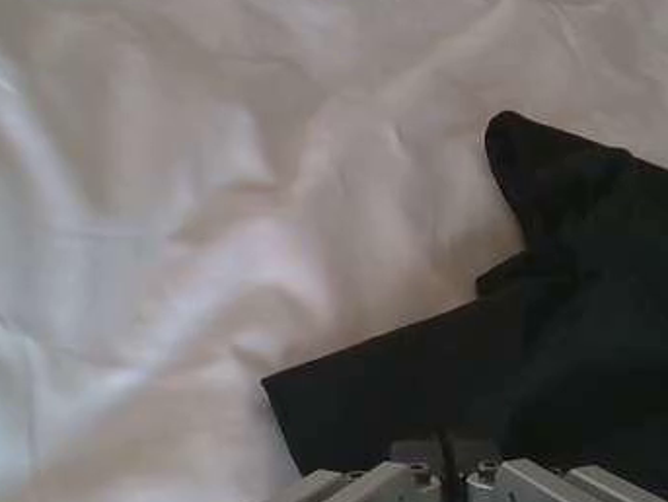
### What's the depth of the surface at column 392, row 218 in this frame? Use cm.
I'd estimate 33.9cm.

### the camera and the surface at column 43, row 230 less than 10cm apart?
No.

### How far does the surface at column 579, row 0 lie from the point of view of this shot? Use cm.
Its depth is about 73.2cm.

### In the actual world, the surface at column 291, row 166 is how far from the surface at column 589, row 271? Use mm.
~140mm

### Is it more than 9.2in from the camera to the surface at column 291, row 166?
Yes.

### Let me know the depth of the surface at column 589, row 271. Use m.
I'd estimate 0.301m.

